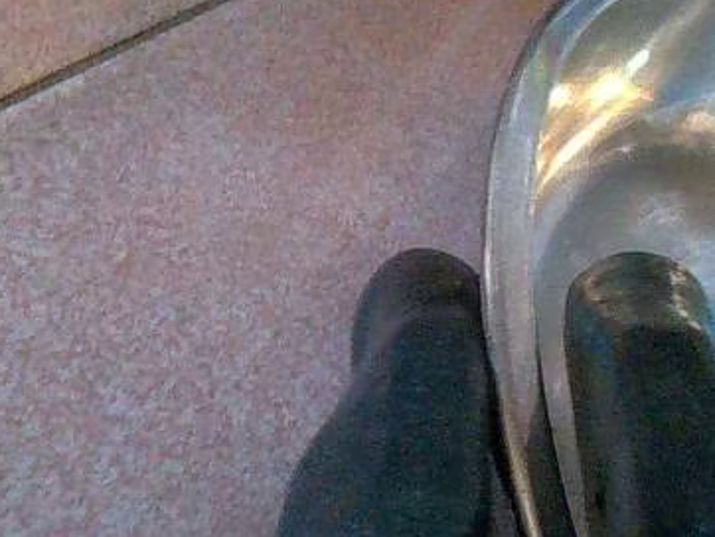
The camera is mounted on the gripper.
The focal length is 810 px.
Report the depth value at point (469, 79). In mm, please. 156 mm
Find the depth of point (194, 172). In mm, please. 119 mm
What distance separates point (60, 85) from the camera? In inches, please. 4.6 in
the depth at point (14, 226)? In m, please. 0.104 m
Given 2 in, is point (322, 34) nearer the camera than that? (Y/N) N
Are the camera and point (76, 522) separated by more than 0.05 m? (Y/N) Y
